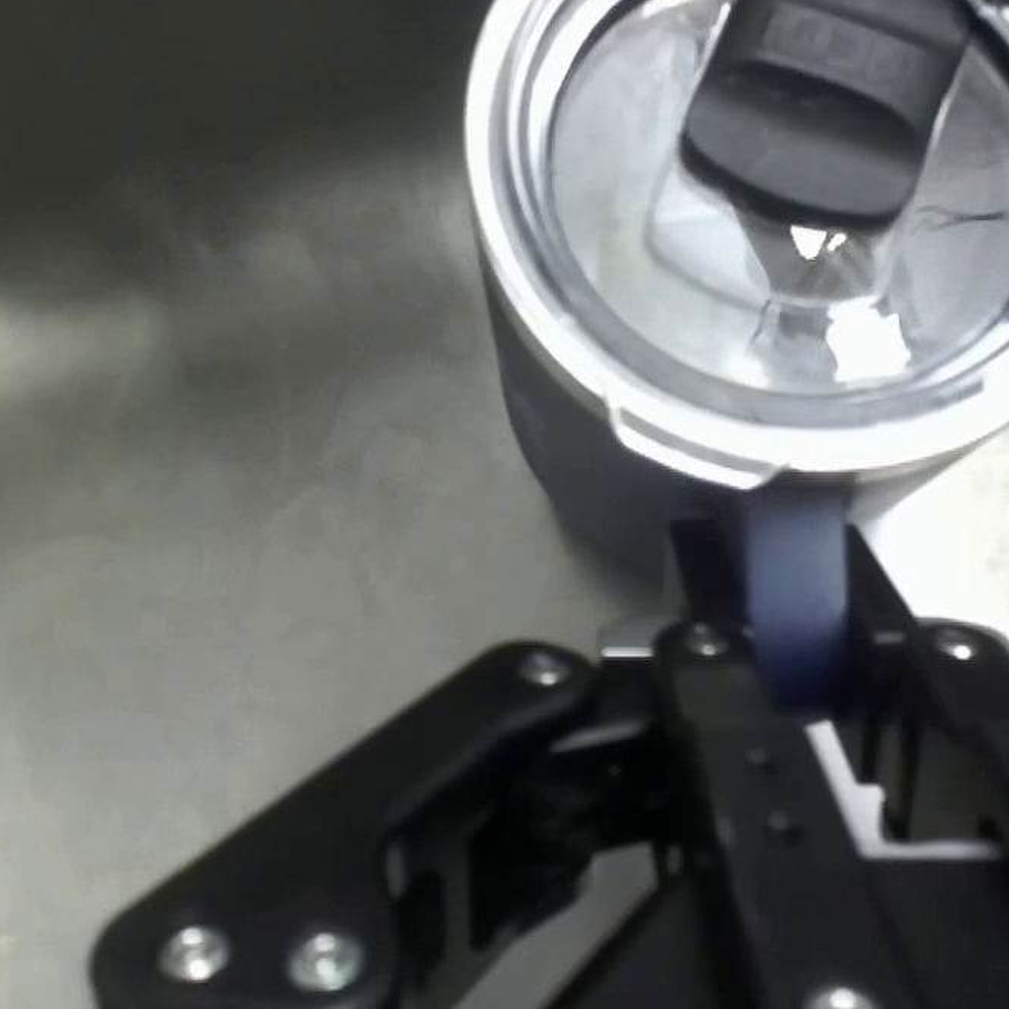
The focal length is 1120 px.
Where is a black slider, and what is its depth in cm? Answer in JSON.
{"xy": [826, 81], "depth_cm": 14.4}
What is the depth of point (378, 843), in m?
0.09
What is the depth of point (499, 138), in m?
0.14
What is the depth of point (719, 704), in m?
0.11
